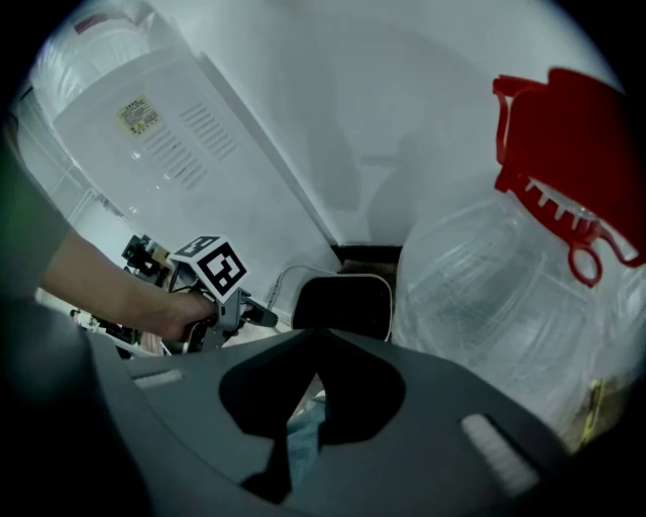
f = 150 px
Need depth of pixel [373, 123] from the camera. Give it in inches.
Looks like 7.7 in.
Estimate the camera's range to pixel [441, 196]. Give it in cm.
Its depth is about 25.4 cm.
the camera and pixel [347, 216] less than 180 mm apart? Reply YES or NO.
NO
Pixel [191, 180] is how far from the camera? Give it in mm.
About 182 mm.
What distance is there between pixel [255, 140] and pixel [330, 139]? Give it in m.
Estimated: 0.152 m.
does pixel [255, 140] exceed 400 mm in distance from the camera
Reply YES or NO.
NO
